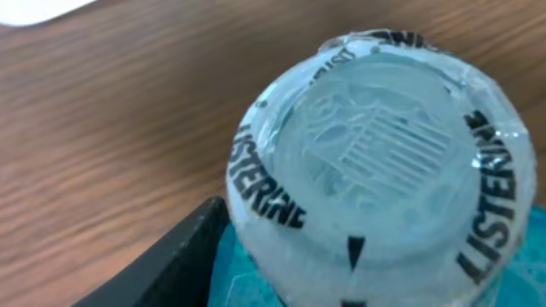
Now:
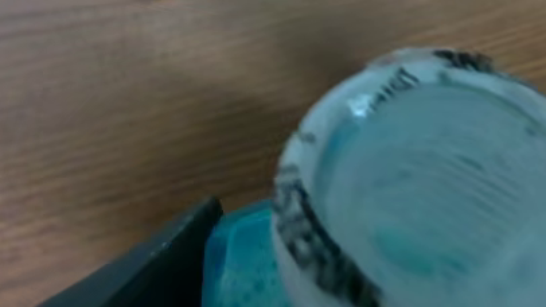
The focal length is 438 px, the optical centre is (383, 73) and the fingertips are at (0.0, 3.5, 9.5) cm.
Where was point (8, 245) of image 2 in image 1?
out of view
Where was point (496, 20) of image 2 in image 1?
[423, 10]
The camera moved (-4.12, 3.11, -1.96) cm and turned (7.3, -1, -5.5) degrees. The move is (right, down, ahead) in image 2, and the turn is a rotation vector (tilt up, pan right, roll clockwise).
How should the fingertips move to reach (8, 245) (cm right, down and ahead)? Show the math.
In image 1: out of view, so can't triangulate
Estimated depth ≈ 18.5 cm
Right of the camera ≈ -16.0 cm
Down from the camera ≈ 7.4 cm
From the fingertips = (right, down, depth) − fingertips = (-16.0, 7.4, 18.5) − (0.0, 3.5, 9.5) = (-16.0, 3.9, 9.0) cm
If I closed now, would that point be between the fingertips? no
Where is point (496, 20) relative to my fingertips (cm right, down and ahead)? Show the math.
In image 1: (423, 10)
Lens distortion: small
Corrected for the turn = (423, 10) rotated by (-7.3, 1, 5.5) degrees = (433, 71)
Disparity in x = 433 − 496 = -63 px
Pixels from centre = 433 − 383 = 50 px
Depth = (focal length × move right − pixels from centre × move ahead) ÷ disparity = (438 × (-4.12) − 50 × (-1.96)) ÷ (-63) = (-1804.56 − (-98)) ÷ (-63) = -1706.56 ÷ (-63) = 27.1 cm
Right of the camera = (x − centre x) × depth ÷ focal length = (496 − 383) × 27.1 ÷ 438 = 7.0 cm
Down from the camera = (y − centre y) × depth ÷ focal length = (20 − 73) × 27.1 ÷ 438 = -3.3 cm
From the fingertips = (right, down, depth) − fingertips = (7.0, -3.3, 27.1) − (0.0, 3.5, 9.5) = (7.0, -6.8, 17.6) cm
If I closed now, would that point be between the fingertips? no
